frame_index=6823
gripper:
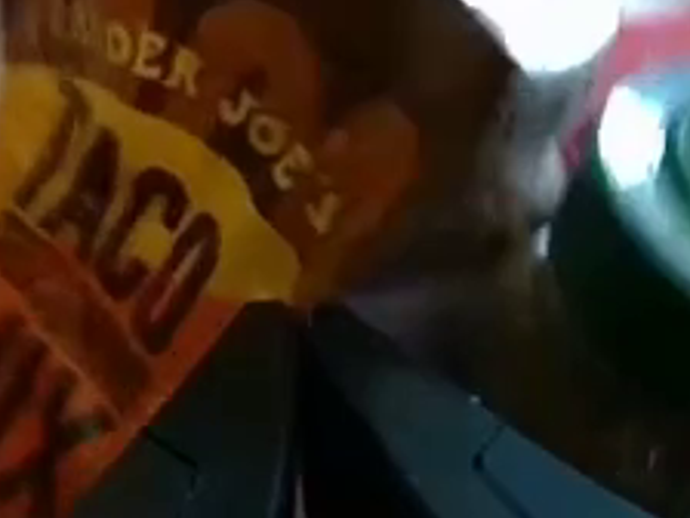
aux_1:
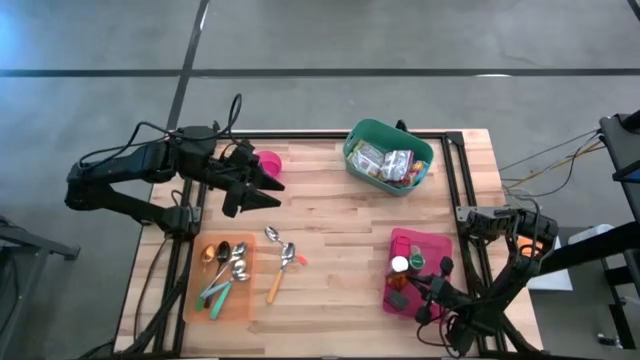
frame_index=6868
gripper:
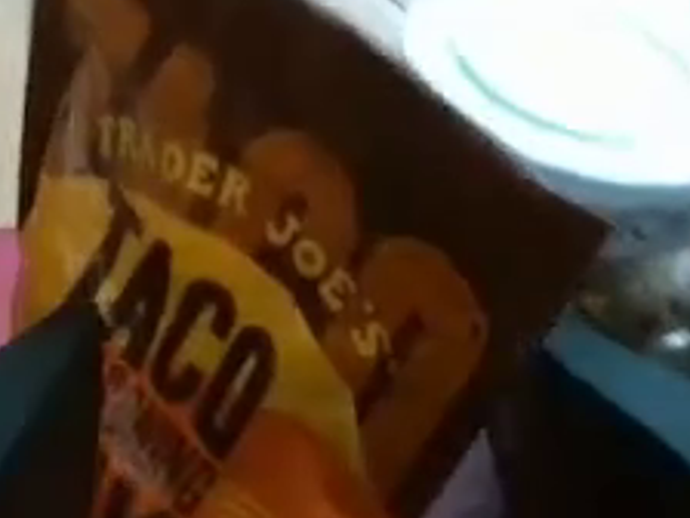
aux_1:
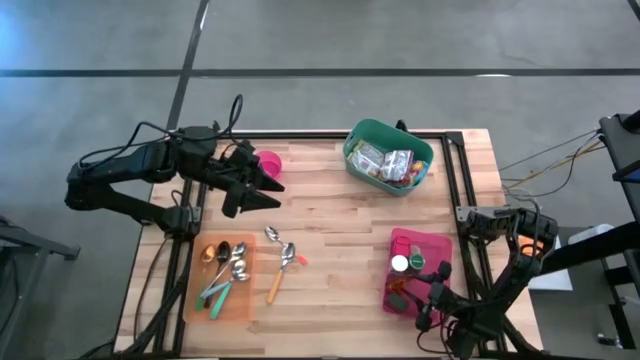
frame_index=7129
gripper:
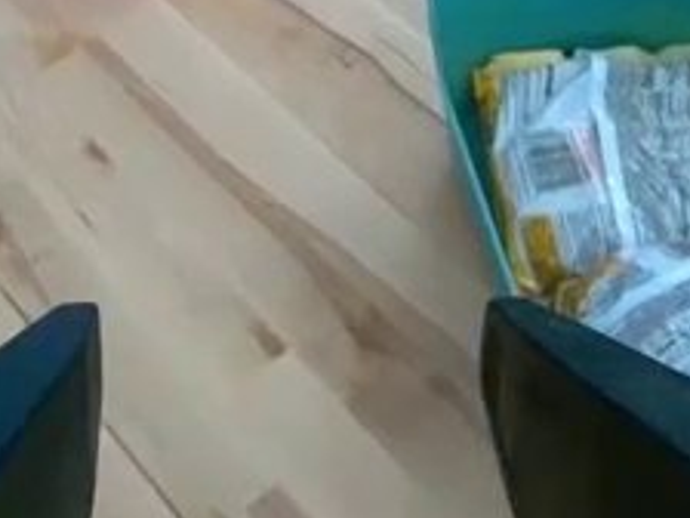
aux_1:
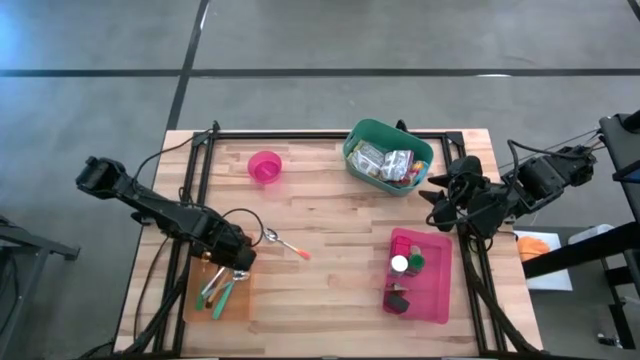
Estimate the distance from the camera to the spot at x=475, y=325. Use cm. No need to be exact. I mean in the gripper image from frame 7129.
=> 48 centimeters or so.
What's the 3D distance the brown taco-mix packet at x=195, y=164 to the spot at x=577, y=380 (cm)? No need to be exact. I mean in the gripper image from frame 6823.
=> The distance is about 4 centimeters.
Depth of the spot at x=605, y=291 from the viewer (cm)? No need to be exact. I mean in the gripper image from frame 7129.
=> I'd say 41 centimeters.
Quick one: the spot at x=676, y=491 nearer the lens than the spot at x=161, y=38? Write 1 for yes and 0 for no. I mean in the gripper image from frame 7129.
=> 1
